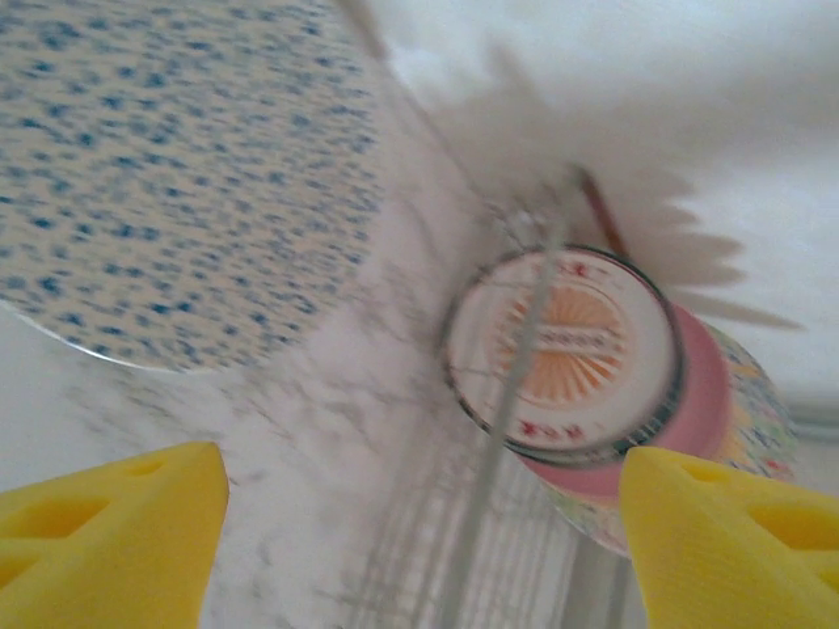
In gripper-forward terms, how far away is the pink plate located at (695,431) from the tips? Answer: Estimated 9 inches.
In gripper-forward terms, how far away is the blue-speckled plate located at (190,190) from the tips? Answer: Estimated 7 inches.
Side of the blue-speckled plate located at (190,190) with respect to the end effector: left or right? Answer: Left!
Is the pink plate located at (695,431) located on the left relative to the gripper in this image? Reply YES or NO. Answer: NO
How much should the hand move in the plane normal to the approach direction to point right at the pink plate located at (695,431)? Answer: It's 8 inches to the right and 8 inches down in the gripper's frame.
